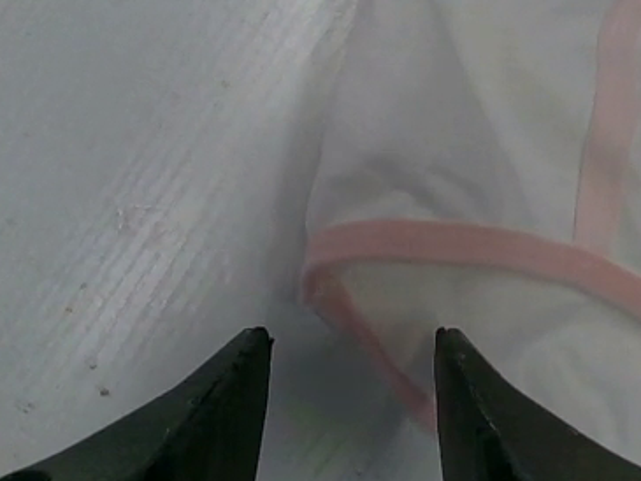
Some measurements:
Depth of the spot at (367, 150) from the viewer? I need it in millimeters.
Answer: 150 millimeters
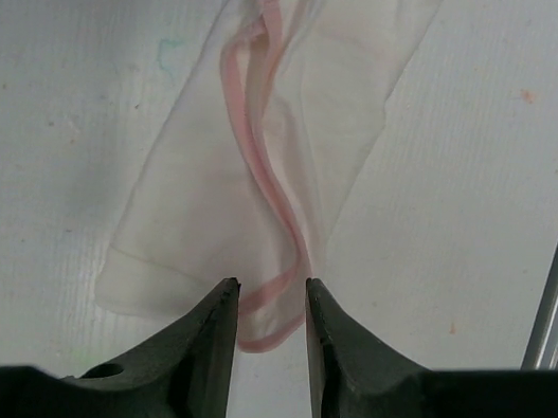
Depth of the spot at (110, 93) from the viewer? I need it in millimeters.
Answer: 171 millimeters
